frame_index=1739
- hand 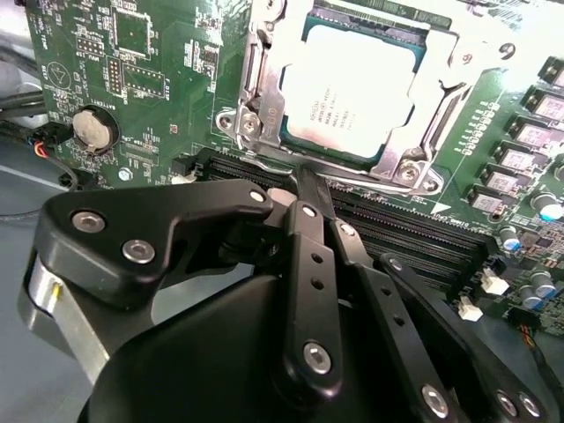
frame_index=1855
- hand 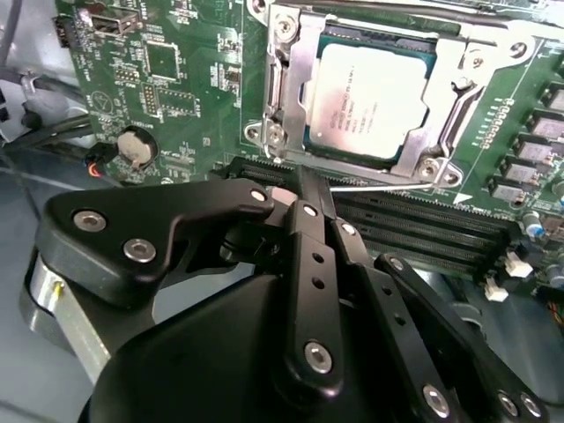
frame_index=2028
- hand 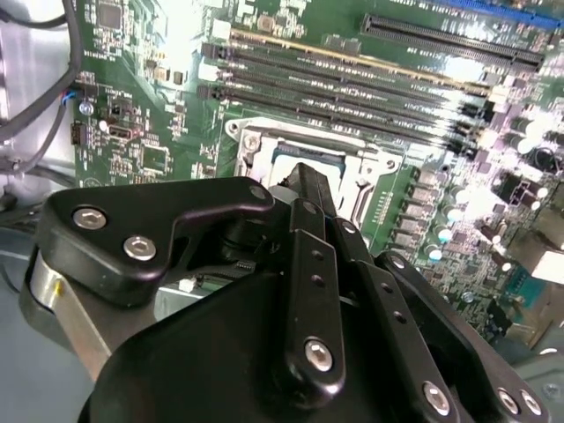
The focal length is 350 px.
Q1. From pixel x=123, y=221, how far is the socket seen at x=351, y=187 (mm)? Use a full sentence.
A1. The distance separating pixel x=123, y=221 and the socket seen at x=351, y=187 is roughly 152mm.

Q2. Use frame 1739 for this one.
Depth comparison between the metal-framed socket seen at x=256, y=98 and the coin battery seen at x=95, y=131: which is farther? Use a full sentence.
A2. When the metal-framed socket seen at x=256, y=98 and the coin battery seen at x=95, y=131 are compared by camera distance, the farther is the coin battery.

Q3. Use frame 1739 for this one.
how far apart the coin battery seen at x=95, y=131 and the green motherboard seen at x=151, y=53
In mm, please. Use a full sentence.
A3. The estimated distance from the green motherboard seen at x=151, y=53 to the coin battery seen at x=95, y=131 is 51mm.

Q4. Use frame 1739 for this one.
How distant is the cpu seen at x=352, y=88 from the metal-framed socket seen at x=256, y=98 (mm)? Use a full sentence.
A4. Between the metal-framed socket seen at x=256, y=98 and the cpu seen at x=352, y=88, the distance is 40mm.

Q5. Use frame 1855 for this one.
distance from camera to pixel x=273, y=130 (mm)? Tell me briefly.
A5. The distance from the camera to pixel x=273, y=130 is 159mm.

